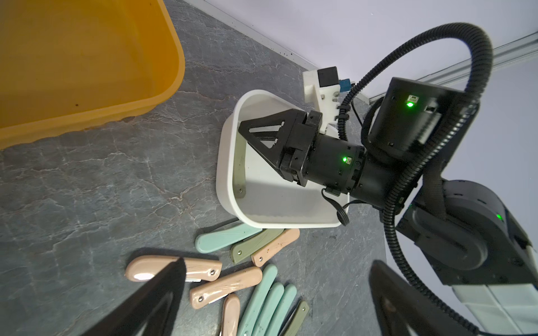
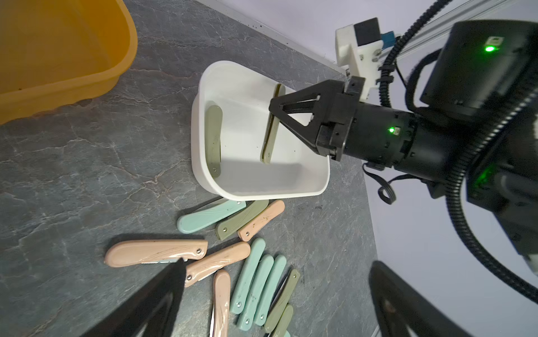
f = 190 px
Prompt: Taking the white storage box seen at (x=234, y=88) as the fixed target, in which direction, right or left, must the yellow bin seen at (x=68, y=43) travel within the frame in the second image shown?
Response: right

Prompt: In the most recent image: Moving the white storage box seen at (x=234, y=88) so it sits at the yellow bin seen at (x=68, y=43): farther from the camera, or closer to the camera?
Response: closer

